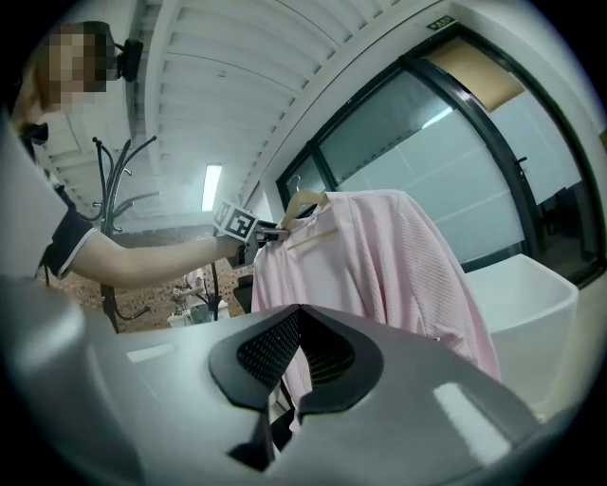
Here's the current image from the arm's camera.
Along the viewing direction, how far away is the surface at <187, 209> in metres? Round it. Tell me briefly. The surface at <187, 209> has a depth from the camera of 2.5 meters.
Does the surface at <361, 120> appear closer to the camera than the surface at <312, 189> in this picture? Yes
Check whether the distance from the camera to the surface at <266, 137> exceeds 0.8 meters. Yes
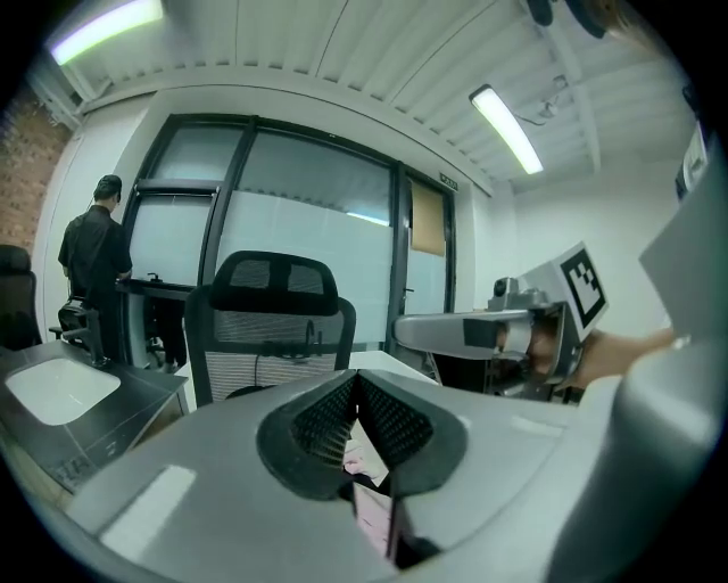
Along the viewing direction, how far away is the surface at <324, 174> in metres? Round it. Tell me briefly. The surface at <324, 174> has a depth from the camera of 1.4 meters.
Does the surface at <216, 235> appear closer to the camera than the surface at <360, 202> in this picture? Yes
Check whether the distance from the camera to the surface at <263, 328> exceeds 0.66 meters. No
